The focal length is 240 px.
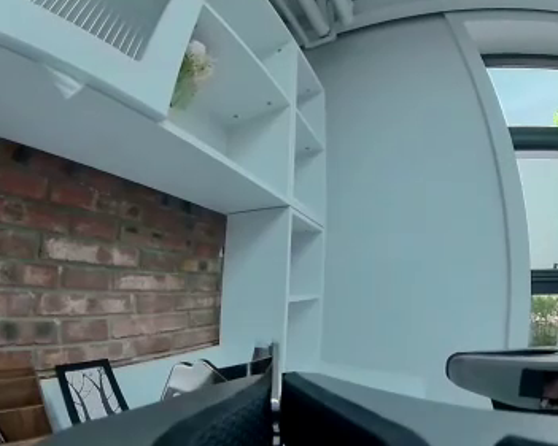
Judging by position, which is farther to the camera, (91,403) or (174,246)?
(174,246)

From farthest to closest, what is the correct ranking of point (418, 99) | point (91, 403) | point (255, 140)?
point (418, 99) → point (255, 140) → point (91, 403)

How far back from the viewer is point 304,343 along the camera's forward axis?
809mm

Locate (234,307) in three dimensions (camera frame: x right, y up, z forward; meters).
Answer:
(-0.132, -0.248, 0.672)

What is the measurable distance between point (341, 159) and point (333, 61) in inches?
31.44

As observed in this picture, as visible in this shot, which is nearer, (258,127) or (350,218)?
(258,127)

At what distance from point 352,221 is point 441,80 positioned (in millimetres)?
969

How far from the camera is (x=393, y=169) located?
1083 mm

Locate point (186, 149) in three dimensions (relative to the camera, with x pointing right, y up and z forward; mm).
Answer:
(-155, 127, 390)

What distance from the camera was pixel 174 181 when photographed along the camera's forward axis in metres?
0.522

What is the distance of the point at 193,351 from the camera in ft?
1.972

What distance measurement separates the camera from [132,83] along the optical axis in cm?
25.9

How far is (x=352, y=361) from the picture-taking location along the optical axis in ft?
2.777

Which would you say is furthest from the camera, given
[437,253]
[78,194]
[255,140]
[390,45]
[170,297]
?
[390,45]

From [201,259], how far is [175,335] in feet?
0.836

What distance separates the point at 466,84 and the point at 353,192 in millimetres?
900

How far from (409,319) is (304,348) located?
1.460 feet

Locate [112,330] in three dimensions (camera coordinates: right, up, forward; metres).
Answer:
(-0.406, -0.251, 0.471)

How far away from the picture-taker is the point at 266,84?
644mm

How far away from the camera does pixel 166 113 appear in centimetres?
30.5

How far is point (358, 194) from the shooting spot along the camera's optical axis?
1.095 meters

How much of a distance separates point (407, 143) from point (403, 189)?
0.252m

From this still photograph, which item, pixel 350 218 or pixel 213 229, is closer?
pixel 213 229
